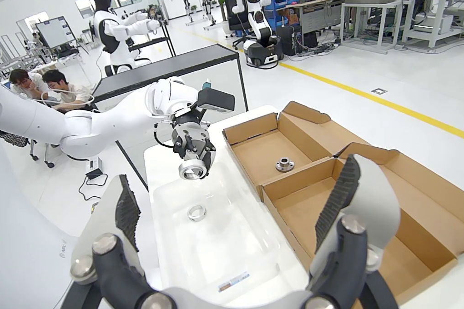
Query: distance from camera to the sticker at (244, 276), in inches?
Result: 18
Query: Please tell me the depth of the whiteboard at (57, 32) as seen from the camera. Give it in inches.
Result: 160
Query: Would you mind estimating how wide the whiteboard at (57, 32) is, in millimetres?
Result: 522
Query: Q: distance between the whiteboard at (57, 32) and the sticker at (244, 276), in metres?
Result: 5.80
